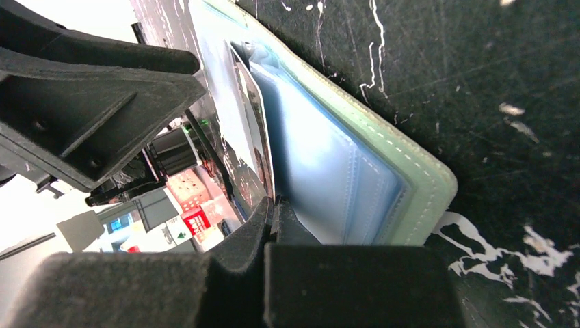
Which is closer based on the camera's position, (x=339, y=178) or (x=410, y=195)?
(x=410, y=195)

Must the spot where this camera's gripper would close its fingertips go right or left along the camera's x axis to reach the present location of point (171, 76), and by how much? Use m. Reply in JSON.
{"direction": "left", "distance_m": 0.056}

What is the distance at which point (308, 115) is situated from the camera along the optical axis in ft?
0.312

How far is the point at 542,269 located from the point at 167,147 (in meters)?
0.410

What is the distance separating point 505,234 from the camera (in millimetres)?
60

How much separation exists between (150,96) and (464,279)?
0.530 feet

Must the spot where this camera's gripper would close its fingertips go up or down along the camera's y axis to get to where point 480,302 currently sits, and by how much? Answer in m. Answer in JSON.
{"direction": "down", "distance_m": 0.017}

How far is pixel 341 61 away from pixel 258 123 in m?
0.053

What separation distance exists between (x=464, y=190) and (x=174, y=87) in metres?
0.148

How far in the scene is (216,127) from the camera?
28.7 centimetres

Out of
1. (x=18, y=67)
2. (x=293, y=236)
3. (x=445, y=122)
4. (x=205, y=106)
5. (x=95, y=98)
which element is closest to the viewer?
(x=445, y=122)

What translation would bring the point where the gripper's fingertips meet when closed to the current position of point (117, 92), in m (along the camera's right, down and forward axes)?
(-0.081, -0.056, 0.003)

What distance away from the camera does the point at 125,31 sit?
555 mm

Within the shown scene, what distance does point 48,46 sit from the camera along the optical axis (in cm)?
16.9

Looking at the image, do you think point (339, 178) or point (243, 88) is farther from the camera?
point (243, 88)

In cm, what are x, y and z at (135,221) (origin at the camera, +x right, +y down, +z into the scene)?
(-130.4, 45.3, 247.2)

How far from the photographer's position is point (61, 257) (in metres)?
0.033

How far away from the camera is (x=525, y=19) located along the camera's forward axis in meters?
0.043

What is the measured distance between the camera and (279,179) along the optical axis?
141mm

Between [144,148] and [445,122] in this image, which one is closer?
[445,122]

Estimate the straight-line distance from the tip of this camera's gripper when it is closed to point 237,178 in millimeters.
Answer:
163

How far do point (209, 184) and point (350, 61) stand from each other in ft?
2.172

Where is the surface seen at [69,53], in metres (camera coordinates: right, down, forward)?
(-0.131, -0.067, 0.174)

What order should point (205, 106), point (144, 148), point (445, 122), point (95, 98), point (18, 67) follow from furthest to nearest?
point (144, 148) > point (205, 106) > point (95, 98) > point (18, 67) > point (445, 122)

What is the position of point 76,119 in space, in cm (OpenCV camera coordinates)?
(-11.0, -2.4, 15.2)

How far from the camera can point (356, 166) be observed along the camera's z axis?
0.085 m

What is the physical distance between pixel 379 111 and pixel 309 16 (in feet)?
0.115
